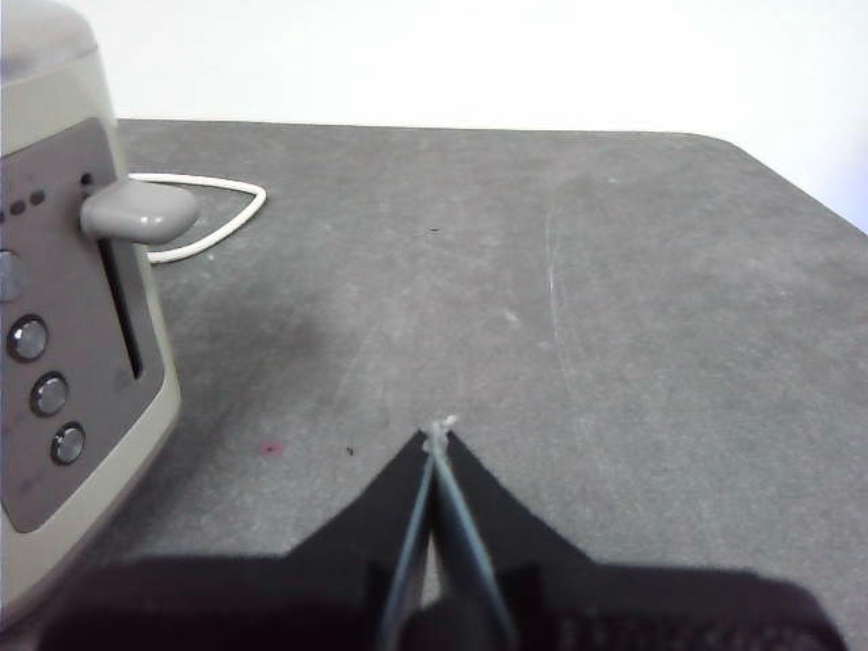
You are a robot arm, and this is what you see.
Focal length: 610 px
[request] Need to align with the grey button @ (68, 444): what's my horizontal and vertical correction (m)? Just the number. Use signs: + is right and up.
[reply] [-0.122, -0.036]
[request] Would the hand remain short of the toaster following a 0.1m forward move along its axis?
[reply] no
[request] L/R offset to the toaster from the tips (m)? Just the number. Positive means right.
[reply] -0.119
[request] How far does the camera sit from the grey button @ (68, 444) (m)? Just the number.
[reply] 0.199
